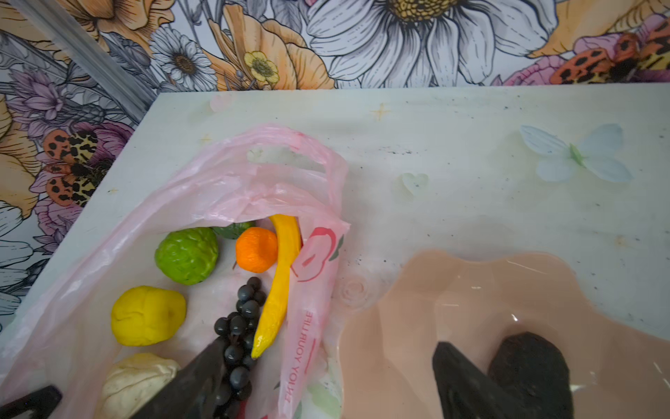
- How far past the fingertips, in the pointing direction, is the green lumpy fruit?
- 7.0 inches.
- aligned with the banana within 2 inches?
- No.
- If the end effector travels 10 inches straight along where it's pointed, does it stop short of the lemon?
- No.
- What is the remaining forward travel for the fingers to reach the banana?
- 5.9 inches.
